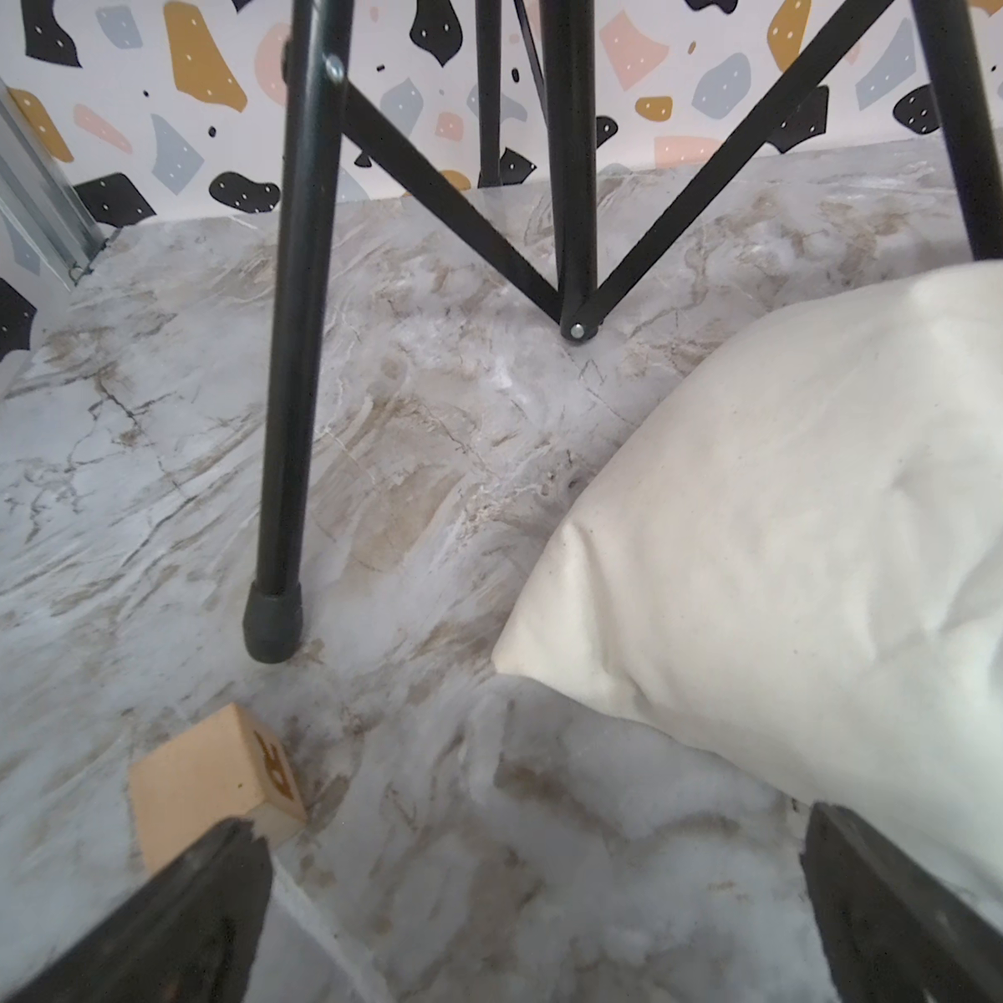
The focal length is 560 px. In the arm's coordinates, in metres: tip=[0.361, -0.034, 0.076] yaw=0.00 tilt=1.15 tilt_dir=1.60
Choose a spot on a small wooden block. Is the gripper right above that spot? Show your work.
Small wooden block: pixel (205, 783)
Where the gripper would land: (555, 901)
Gap right in the image ≈ -0.090 m
Gap up in the image ≈ 0.022 m
Image right, in the arm's axes = (cos(yaw), sin(yaw)) = (cos(0.00), sin(0.00)) = (1.000, 0.000)
Image up, in the arm's axes = (-sin(yaw), cos(yaw)) = (0.000, 1.000)
Move = gap right · image right + gap up · image up = -0.090 · (1.000, 0.000) + 0.022 · (0.000, 1.000) = (-0.090, 0.022) m
Target = tip + move = (0.361, -0.034) + (-0.090, 0.022) = (0.271, -0.012) m
Length of the move = √((-0.090)² + 0.022²) = 0.093 m
Lined up (within 0.02 m)? 0.093 ≥ 0.02, so no
